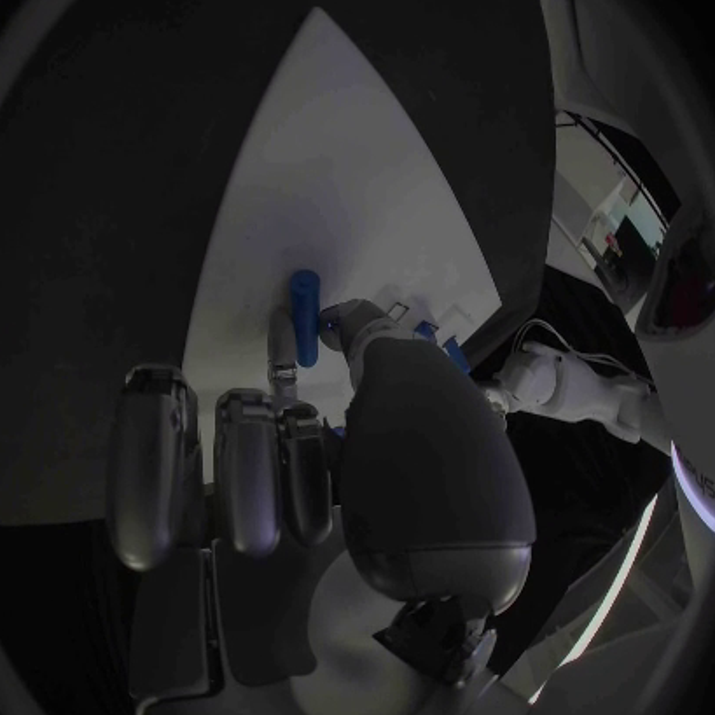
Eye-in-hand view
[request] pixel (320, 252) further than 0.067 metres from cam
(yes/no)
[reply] yes
